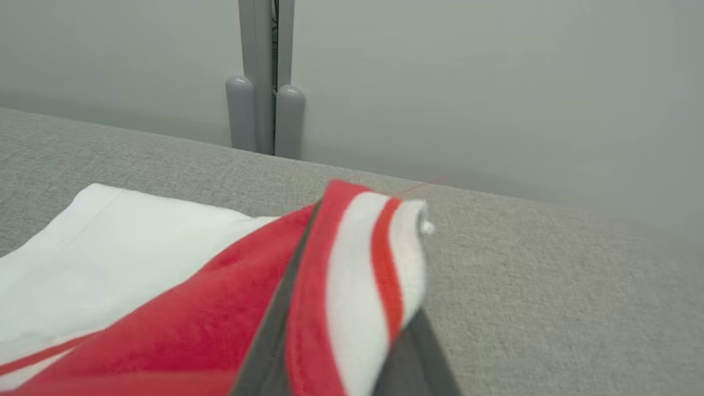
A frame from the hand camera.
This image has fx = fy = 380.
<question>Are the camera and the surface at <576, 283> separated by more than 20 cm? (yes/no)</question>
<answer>Yes.</answer>
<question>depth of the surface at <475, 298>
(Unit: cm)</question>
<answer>21.9</answer>
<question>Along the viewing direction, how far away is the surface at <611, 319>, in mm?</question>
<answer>228</answer>
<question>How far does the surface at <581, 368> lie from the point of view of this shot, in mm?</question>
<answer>202</answer>
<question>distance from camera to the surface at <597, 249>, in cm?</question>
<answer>26.6</answer>
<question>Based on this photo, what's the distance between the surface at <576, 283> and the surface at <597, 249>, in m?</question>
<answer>0.044</answer>
